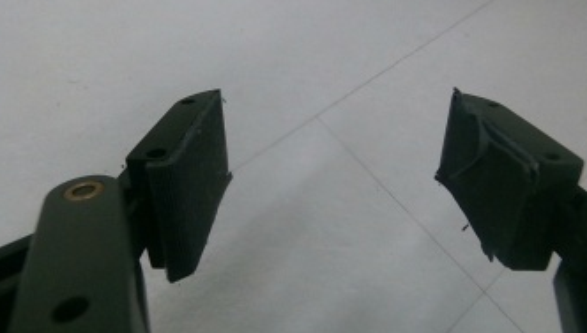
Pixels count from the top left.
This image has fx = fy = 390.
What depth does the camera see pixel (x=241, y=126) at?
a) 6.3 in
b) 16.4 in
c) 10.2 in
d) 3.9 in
a
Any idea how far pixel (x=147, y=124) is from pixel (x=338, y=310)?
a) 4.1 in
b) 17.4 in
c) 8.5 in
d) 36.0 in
a
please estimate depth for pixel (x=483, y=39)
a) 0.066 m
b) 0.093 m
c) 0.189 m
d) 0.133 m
c
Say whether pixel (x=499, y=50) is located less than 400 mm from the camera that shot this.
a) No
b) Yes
b
